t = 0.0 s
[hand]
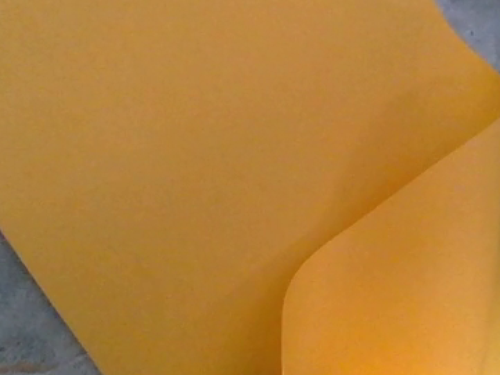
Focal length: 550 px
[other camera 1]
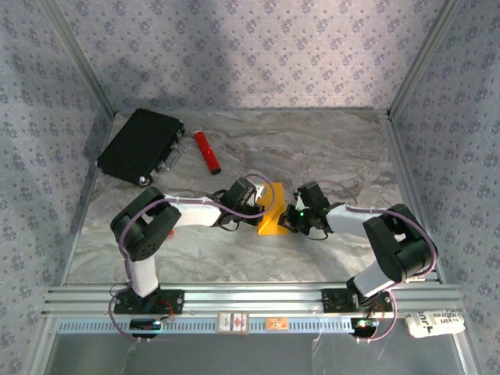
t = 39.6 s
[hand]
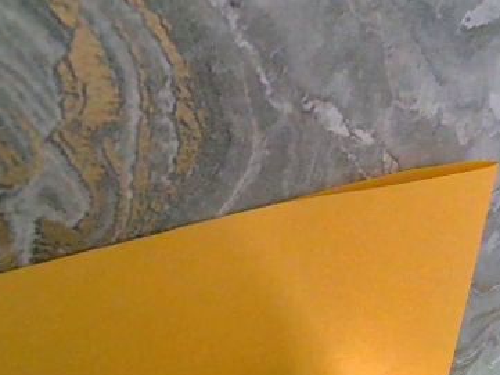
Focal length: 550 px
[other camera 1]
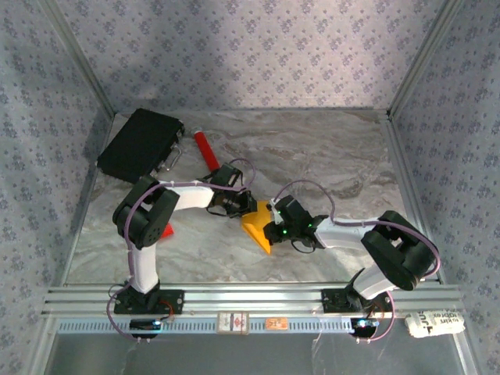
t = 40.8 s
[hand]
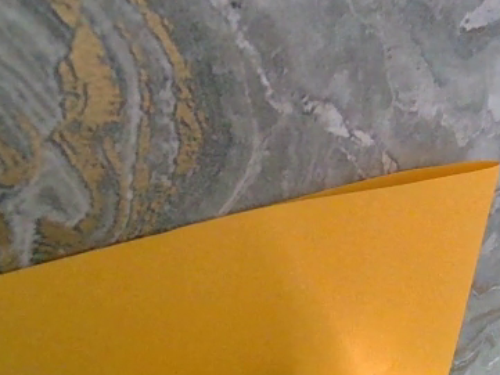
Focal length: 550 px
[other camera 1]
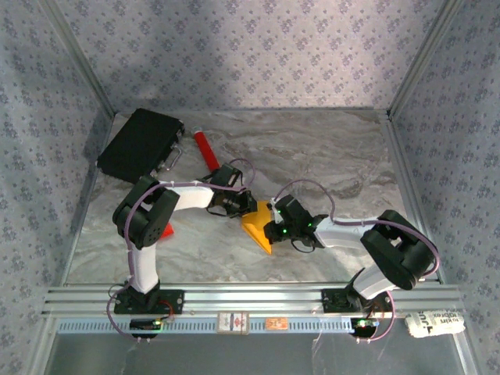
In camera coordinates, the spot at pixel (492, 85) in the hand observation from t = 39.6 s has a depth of 10.6 cm.
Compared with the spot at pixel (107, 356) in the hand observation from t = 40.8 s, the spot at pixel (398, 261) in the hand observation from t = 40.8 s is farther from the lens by 3.3 cm.
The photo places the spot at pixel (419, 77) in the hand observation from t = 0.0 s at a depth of 11.4 cm.
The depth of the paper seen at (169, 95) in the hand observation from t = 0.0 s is 9.5 cm.
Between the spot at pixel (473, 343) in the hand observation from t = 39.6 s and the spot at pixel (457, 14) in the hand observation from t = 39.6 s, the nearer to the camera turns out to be the spot at pixel (457, 14) in the hand observation from t = 39.6 s.
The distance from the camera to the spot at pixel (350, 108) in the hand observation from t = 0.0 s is 10.7 cm.
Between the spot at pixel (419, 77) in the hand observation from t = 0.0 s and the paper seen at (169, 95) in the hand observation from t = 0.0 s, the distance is 5.3 cm.
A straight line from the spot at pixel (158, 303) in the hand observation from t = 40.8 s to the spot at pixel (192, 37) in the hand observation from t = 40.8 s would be 3.2 cm long.
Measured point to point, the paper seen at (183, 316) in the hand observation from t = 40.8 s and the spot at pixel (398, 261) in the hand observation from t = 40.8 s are 4.5 cm apart.
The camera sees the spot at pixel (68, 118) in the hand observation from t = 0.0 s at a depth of 8.9 cm.
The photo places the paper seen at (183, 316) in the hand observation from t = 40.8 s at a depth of 7.1 cm.
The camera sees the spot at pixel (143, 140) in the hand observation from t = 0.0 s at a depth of 9.2 cm.
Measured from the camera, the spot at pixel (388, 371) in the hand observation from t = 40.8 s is 10.7 cm away.
